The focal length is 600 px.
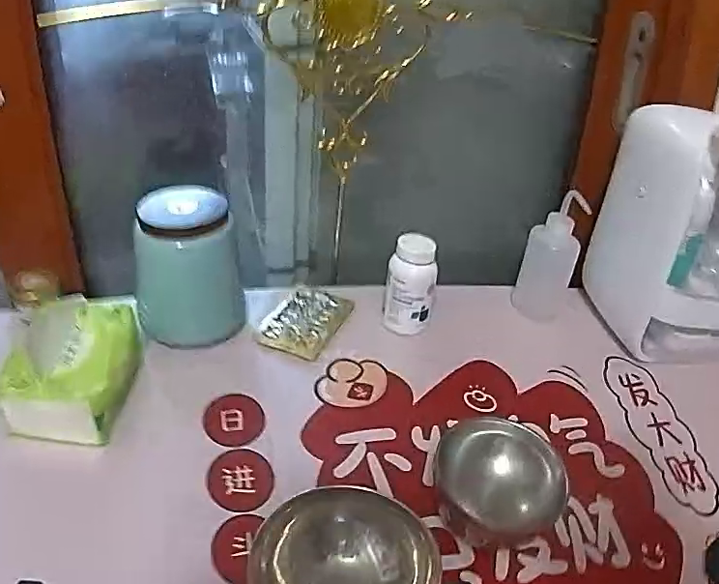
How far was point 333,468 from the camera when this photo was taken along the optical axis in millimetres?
481

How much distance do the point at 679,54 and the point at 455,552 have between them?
64.0 cm

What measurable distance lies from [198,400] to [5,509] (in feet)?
0.664

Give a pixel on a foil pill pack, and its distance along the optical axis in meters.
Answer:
[303, 324], 0.628 meters

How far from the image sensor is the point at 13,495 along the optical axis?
1.340ft

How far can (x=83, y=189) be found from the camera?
601mm

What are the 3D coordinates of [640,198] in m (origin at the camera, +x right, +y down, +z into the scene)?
(0.317, -0.119, 0.615)

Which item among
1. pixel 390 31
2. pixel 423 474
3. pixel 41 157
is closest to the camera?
pixel 423 474

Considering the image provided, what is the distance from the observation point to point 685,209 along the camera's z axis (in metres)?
0.555

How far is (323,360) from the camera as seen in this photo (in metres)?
0.593

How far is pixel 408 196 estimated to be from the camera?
0.713 meters

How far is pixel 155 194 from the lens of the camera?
0.569 meters

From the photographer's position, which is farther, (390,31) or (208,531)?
(390,31)

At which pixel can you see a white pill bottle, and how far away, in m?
(409, 284), 0.606 m

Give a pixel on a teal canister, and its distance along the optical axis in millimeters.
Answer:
[185, 278], 540 millimeters

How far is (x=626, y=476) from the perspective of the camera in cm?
51.7

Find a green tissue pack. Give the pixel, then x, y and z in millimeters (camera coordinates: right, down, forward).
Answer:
(71, 381), at (-240, 68, 451)

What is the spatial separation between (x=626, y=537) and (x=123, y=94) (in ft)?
2.087

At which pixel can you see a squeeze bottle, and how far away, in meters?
(546, 264), 0.663 meters

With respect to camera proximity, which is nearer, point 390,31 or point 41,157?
point 41,157

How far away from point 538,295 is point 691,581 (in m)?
0.362

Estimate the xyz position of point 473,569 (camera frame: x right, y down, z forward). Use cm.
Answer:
(9.5, 20.6, 41.6)

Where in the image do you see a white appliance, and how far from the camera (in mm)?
[697, 236], 598 mm
